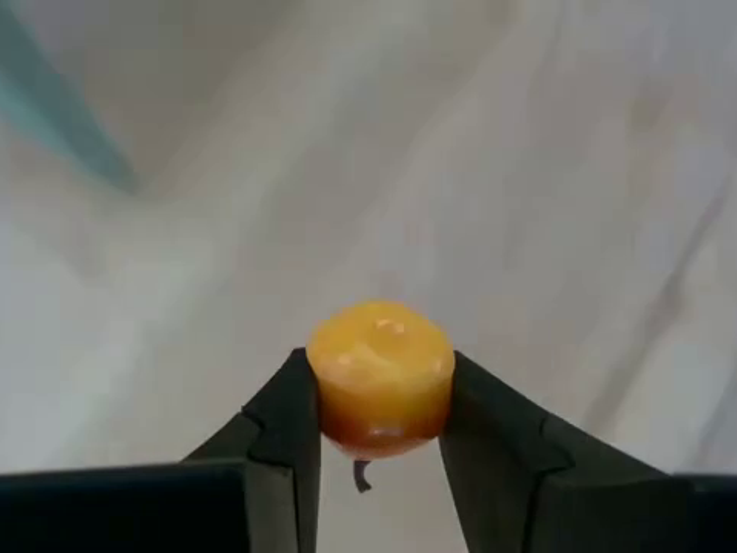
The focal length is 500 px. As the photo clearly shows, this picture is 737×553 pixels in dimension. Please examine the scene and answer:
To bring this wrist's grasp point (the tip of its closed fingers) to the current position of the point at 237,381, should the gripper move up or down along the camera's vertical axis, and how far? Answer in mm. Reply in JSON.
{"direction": "down", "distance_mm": 27}

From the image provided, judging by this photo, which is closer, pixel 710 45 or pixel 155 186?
pixel 155 186

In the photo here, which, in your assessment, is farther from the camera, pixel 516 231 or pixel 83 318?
pixel 516 231

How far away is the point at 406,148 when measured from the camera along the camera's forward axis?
0.249 metres

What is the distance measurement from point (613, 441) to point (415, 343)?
18.8 cm

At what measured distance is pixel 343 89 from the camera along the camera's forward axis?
0.251 meters

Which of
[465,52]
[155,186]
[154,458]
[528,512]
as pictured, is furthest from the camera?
[465,52]

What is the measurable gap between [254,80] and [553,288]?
17.9 cm

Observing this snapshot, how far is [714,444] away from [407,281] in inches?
6.42

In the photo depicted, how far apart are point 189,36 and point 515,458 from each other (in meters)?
0.257

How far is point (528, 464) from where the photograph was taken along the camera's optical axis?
0.206 feet

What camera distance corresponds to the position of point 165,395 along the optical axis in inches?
8.46

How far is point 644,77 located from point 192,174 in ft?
0.784

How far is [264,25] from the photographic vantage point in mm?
252

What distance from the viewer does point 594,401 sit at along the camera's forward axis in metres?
0.239

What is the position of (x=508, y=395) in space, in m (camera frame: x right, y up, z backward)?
(0.023, -0.020, -0.083)

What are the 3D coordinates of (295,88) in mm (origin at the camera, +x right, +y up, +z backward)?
(-37, 94, -248)

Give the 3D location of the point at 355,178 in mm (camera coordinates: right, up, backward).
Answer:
(-7, 48, -243)

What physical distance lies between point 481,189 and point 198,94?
0.485 ft

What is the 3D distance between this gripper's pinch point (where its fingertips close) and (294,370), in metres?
0.025

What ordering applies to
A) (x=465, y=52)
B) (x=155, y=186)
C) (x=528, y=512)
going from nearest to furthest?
(x=528, y=512), (x=155, y=186), (x=465, y=52)

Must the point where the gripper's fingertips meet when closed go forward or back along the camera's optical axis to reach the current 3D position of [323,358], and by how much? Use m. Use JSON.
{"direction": "back", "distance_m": 0.017}

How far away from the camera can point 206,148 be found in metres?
0.237

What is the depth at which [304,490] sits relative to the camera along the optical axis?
0.062 meters

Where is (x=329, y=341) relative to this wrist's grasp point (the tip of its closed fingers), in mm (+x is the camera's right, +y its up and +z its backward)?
(-10, 8, 15)

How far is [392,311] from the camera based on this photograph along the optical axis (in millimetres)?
98
